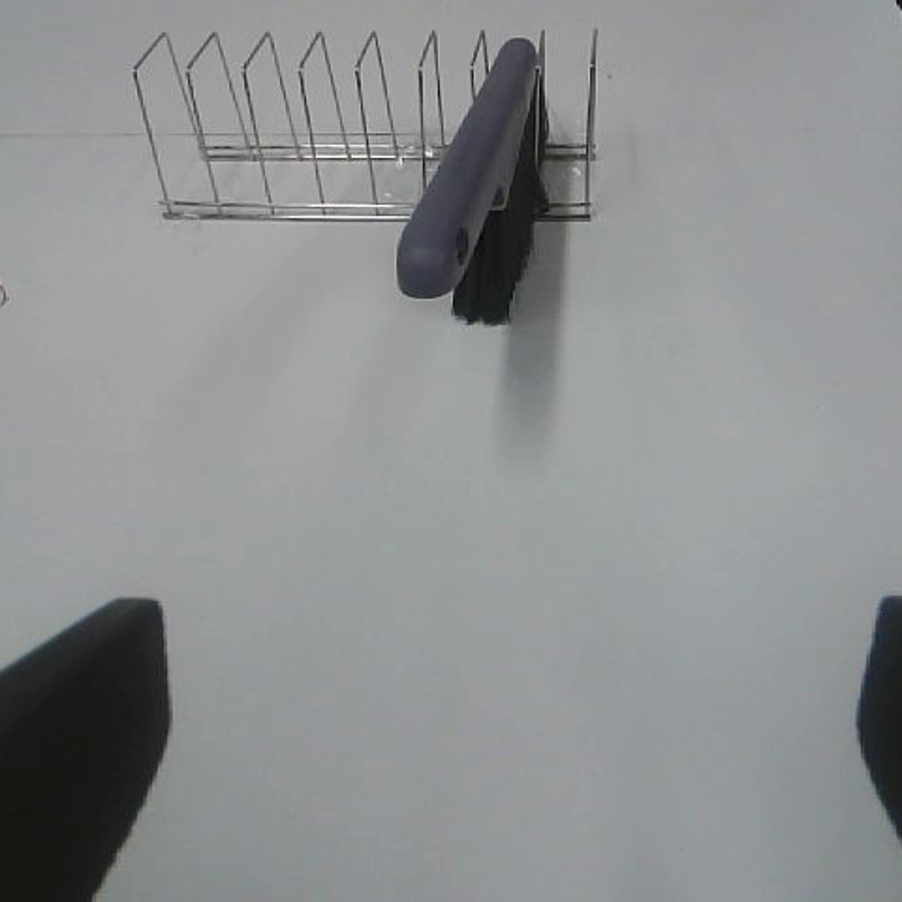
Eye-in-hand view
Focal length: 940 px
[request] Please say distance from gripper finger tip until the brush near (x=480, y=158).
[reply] 15.3 in
